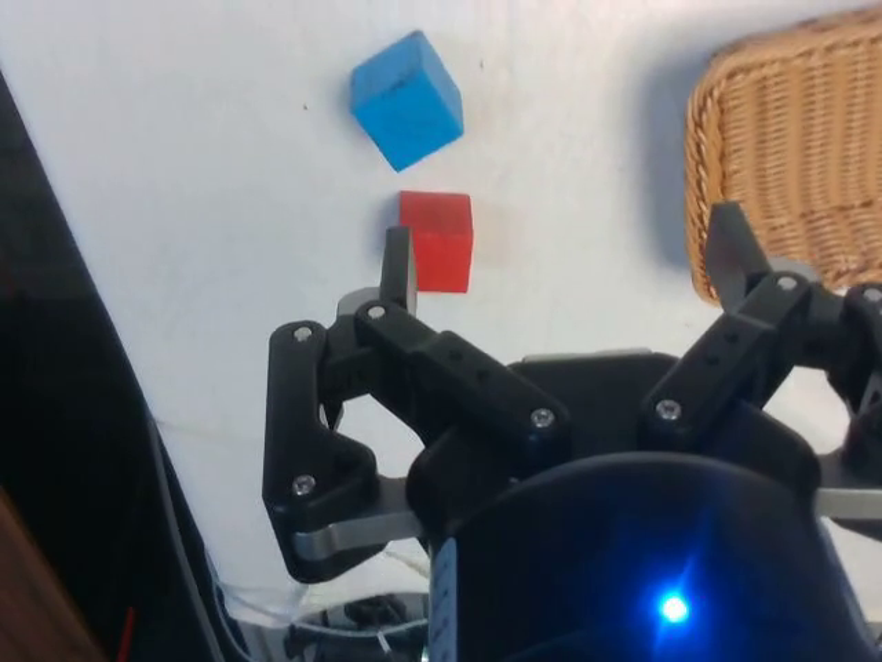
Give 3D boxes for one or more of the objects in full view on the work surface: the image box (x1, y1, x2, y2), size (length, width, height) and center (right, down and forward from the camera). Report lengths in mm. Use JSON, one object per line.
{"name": "blue cube", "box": [350, 30, 463, 171], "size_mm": [52, 52, 50], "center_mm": [-18, -140, 503]}
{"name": "red cube", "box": [400, 192, 473, 292], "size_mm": [48, 47, 50], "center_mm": [-5, -63, 574]}

